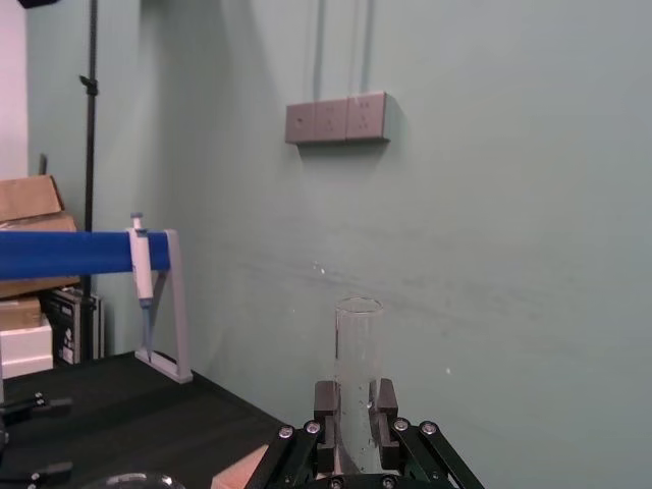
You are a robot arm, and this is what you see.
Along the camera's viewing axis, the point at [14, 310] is 1.51 m out.
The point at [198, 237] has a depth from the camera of 1.24 m.
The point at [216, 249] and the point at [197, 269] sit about 0.12 m from each other.
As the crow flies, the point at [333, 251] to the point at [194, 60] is 0.78 m.
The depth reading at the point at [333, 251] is 0.91 m.
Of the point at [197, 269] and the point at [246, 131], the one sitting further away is the point at [197, 269].
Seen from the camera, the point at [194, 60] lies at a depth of 1.21 m.
